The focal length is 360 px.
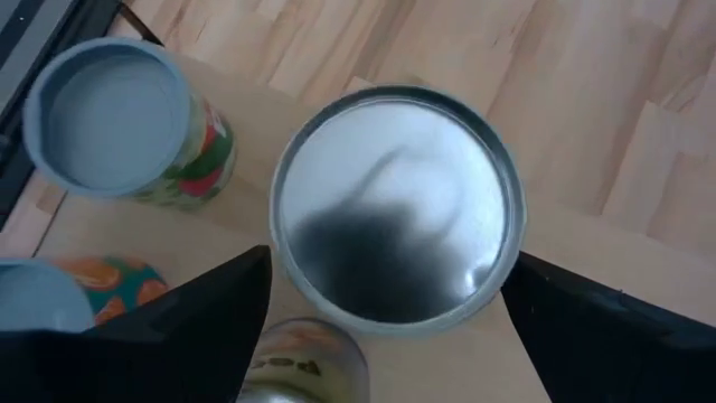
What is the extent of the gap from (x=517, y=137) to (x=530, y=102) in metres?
0.039

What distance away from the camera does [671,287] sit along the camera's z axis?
0.192 m

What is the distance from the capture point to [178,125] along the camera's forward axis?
5.61 inches

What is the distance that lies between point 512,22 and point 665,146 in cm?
19.5

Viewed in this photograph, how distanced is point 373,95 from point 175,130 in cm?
8.9

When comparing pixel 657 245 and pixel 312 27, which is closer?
pixel 657 245

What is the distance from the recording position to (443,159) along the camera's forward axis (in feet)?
0.309

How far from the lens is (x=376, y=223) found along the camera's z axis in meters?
0.091

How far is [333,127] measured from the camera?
9.6 cm

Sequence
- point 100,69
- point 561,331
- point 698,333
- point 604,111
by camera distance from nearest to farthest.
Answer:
point 698,333 → point 561,331 → point 100,69 → point 604,111

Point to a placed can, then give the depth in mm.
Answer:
(394, 207), 92 mm

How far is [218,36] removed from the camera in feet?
1.190

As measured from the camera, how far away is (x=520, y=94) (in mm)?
360

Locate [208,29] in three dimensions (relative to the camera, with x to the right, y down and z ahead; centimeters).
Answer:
(-15.4, -17.7, 36.3)

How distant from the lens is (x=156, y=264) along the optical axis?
0.189 meters

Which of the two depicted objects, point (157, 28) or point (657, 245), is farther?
point (157, 28)

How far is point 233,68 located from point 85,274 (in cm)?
27.2

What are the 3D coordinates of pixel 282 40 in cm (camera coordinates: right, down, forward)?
(-7.9, -16.5, 36.3)
